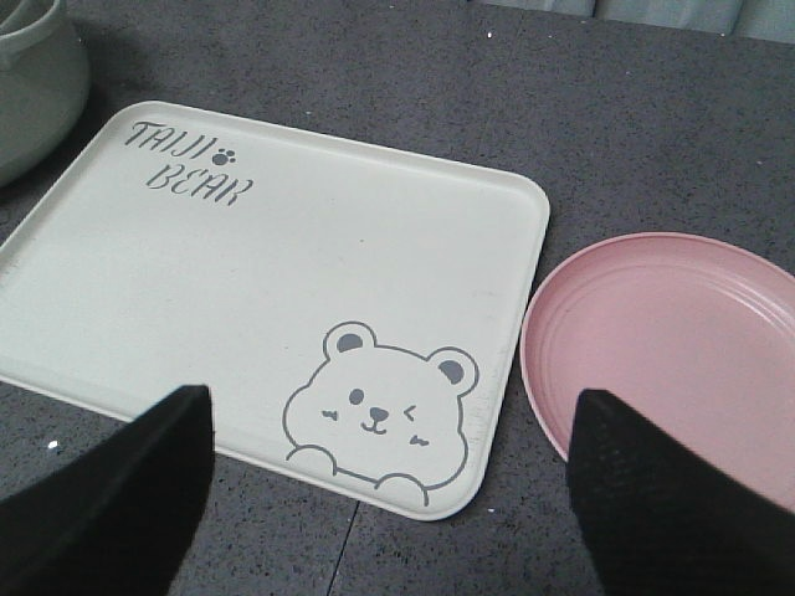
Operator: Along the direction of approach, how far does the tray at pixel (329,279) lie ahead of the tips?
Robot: Estimated 12 in.
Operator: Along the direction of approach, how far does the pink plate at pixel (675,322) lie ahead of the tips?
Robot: Estimated 10 in.
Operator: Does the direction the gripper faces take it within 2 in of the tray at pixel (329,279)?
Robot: no
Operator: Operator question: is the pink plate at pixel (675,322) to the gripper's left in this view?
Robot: no
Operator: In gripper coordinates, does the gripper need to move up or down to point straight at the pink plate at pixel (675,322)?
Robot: Shift down.
